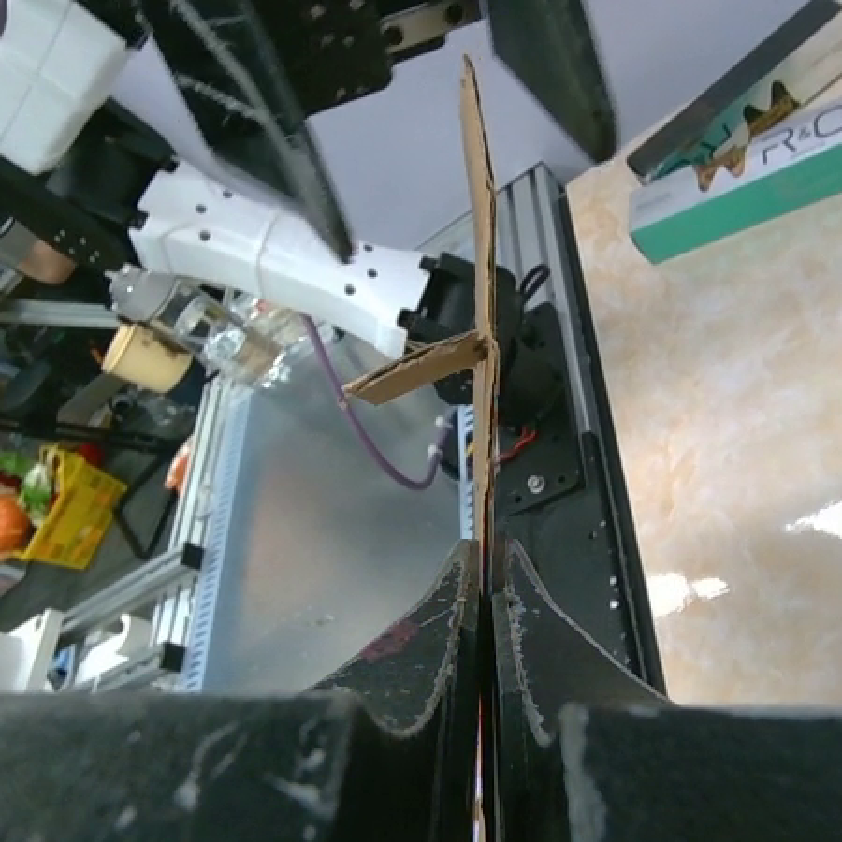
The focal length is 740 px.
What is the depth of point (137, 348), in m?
2.505
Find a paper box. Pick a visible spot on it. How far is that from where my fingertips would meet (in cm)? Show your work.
Where the fingertips would meet: pixel (490, 554), depth ≈ 14.9 cm
Paper box: pixel (831, 148), depth ≈ 49.2 cm
Forward = object depth - fingertip depth = 49.2 - 14.9 = 34.3 cm
Right of the fingertips ≈ 22.3 cm
Down from the fingertips ≈ -22.8 cm
Distance = √(forward² + right² + down²) = √(34.3² + 22.3² + (-22.8)²) = 46.8 cm
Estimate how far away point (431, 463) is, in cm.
65.0
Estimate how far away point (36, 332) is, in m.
2.942
